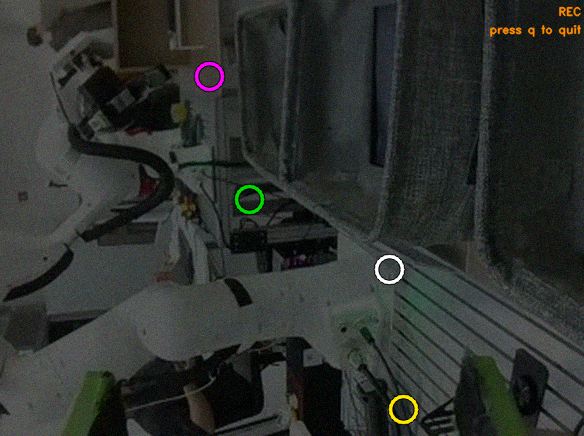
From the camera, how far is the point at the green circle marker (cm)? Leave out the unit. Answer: 261.1
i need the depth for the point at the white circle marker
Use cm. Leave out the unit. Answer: 96.8
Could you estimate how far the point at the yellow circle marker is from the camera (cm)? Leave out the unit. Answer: 96.7
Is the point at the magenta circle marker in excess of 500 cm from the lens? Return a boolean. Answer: False
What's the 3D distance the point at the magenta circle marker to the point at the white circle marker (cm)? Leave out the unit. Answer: 159.2
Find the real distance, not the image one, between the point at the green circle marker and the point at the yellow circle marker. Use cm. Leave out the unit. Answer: 172.8
